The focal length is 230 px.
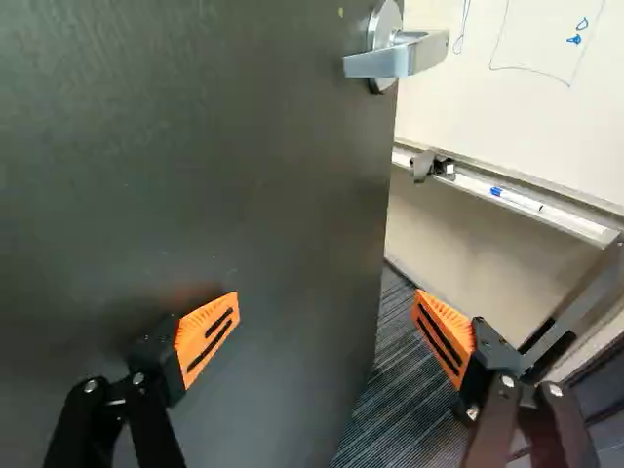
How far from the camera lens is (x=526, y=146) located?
524 mm

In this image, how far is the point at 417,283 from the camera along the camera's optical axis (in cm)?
113.9

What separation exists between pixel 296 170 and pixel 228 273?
10.3 cm

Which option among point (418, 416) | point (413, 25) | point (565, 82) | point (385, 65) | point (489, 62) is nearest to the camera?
point (385, 65)

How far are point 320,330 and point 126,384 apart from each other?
270 mm

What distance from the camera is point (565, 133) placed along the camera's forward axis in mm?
455

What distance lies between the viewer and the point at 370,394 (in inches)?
33.75

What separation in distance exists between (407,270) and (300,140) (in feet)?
3.756

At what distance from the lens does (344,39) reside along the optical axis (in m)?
0.203

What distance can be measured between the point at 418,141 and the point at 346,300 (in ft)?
2.099

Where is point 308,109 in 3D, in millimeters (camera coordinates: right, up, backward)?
(-10, 112, -192)

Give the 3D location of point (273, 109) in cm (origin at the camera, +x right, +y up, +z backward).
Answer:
(-3.3, 9.5, -16.3)

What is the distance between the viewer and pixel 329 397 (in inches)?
19.54

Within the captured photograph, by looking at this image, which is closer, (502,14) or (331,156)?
(331,156)

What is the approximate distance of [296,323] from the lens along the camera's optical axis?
28.1cm

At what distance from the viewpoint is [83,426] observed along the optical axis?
82 mm

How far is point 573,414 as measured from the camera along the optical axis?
86mm

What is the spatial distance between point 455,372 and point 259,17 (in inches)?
9.15

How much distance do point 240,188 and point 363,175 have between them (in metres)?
0.204

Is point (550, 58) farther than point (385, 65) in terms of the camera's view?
Yes

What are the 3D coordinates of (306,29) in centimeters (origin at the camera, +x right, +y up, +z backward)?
(-1.0, 15.5, -16.5)

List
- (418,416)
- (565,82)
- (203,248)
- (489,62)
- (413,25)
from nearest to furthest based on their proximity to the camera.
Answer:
(203,248), (565,82), (489,62), (413,25), (418,416)

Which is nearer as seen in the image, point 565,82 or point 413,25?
point 565,82
